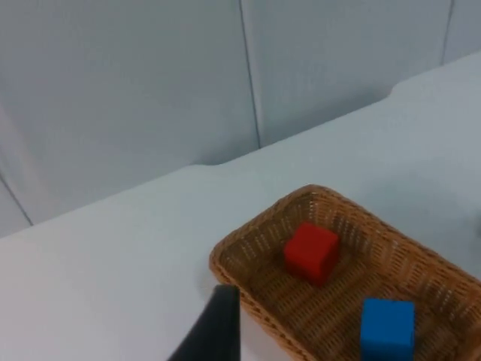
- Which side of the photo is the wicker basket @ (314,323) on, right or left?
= right
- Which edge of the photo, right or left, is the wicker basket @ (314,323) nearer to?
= right
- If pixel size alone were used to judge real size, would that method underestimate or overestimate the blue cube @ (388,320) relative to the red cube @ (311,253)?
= overestimate
